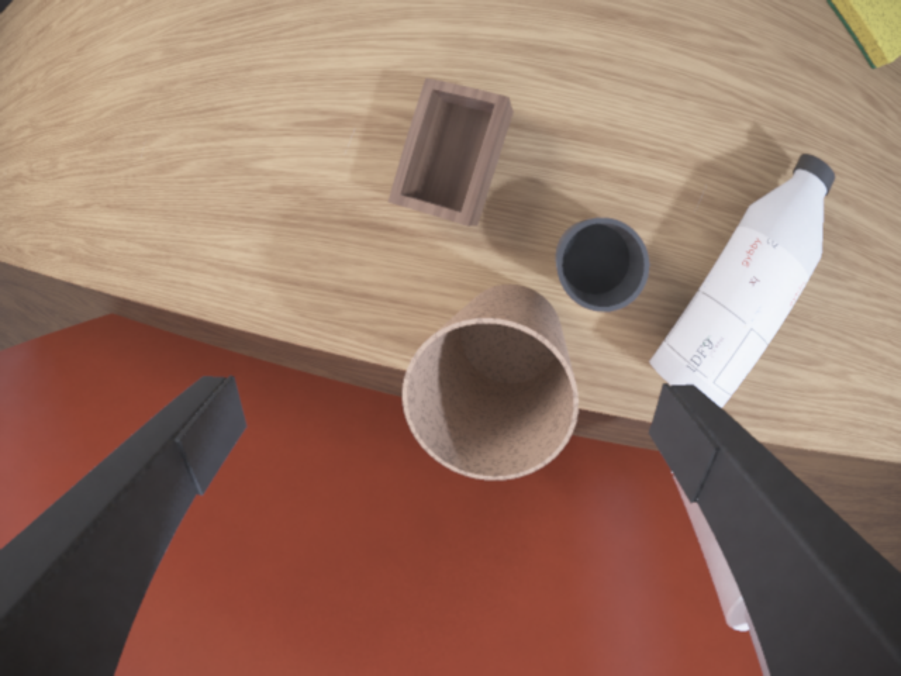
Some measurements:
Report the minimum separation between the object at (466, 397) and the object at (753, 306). ~6cm
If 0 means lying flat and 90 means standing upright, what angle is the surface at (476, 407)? ~88°
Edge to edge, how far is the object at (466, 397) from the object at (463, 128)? ~4cm
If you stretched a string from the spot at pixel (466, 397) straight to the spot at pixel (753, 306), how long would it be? ~19cm
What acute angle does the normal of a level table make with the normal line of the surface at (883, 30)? ~0°
